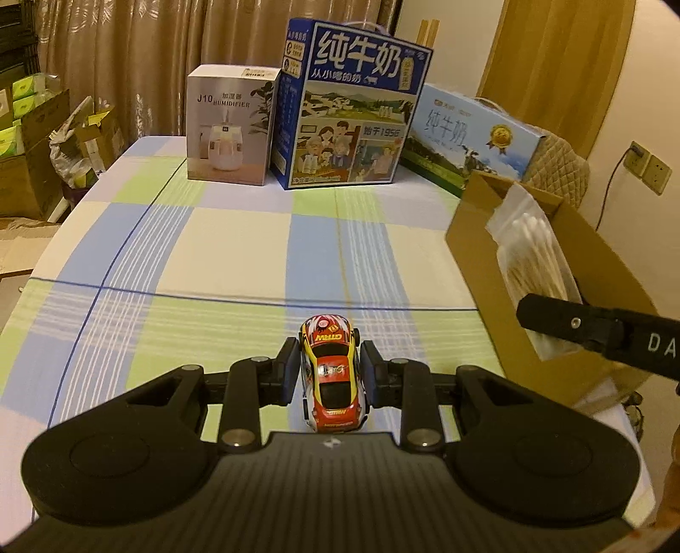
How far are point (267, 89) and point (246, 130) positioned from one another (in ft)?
0.242

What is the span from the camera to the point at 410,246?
46.2 cm

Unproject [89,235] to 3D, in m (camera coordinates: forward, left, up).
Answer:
(0.345, 0.336, 0.048)

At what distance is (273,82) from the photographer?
0.390 m

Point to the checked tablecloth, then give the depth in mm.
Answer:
[213,255], 370 mm

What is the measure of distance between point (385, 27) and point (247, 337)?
1421 mm

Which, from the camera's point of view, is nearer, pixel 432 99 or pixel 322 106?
pixel 322 106

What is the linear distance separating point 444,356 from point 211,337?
244 mm

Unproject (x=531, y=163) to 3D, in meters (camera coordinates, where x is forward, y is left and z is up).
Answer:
(0.494, -0.380, 0.202)

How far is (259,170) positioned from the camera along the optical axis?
48.7cm

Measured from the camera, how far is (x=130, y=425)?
0.181ft

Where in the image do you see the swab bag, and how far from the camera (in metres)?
(534, 260), 0.140 metres

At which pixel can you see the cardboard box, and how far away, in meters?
(476, 238), 0.398 meters

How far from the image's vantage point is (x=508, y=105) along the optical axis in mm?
630

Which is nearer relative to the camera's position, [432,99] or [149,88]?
[432,99]

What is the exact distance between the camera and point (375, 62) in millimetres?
409

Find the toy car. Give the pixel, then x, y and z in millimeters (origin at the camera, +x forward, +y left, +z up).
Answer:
(332, 368), at (138, 0, -44)

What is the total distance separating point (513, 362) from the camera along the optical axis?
299mm

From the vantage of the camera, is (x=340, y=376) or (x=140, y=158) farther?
(x=140, y=158)

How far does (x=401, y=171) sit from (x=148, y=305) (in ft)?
1.866

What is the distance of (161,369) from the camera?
0.816 ft
